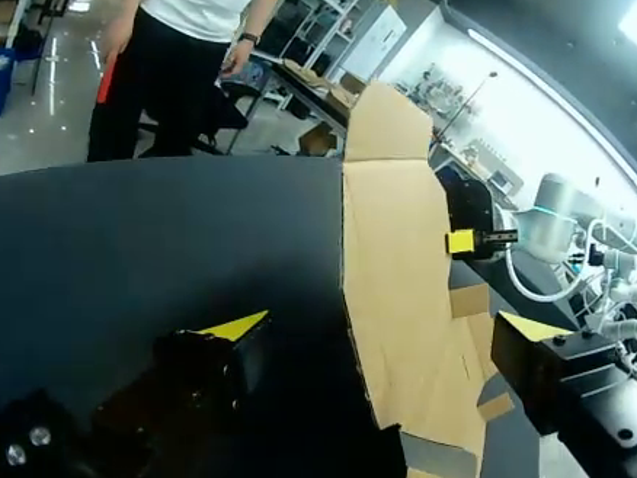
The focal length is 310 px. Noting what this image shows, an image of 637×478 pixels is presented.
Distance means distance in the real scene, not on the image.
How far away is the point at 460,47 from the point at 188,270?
5.289 metres

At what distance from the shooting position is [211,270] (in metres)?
0.312

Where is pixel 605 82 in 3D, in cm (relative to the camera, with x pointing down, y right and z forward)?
(-219.5, 391.8, 242.8)

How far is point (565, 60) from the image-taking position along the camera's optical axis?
2.698 m

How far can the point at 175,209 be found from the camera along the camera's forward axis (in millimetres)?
343

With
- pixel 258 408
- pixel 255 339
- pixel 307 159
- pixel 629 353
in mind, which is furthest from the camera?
pixel 629 353

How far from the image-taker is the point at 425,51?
13.644 ft

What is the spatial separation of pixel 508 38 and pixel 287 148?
356.8cm

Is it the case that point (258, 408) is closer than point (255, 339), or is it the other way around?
point (255, 339)

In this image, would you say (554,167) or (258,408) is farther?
(554,167)

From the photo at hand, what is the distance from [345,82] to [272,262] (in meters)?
1.923

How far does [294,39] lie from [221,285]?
3.353 metres

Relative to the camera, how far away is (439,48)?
4.027 metres

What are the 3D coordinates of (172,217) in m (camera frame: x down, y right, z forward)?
(-0.022, -0.174, 0.332)

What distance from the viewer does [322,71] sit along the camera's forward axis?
3.484 metres

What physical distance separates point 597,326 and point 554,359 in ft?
7.084

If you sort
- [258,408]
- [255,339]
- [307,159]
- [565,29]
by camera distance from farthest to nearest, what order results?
[565,29] → [307,159] → [258,408] → [255,339]

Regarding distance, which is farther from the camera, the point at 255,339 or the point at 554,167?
the point at 554,167

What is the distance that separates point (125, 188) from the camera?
315 millimetres

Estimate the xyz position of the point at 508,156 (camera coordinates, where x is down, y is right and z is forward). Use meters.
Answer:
(-1.240, 2.827, 3.862)

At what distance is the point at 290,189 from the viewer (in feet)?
1.765

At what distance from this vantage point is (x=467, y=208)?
0.384 meters

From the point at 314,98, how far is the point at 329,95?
76 mm
